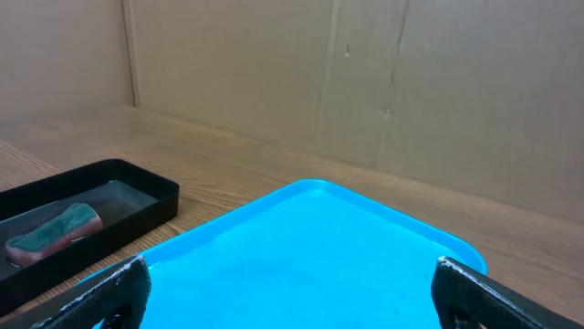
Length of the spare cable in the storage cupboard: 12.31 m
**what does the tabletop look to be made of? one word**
Wood

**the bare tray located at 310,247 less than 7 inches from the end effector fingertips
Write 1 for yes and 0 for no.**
0

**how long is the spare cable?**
12.31 m

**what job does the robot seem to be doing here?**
Probably moving an item between trays

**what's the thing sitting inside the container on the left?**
It looks like a worn sponge or eraser with a green top and a pinkish-brown body.

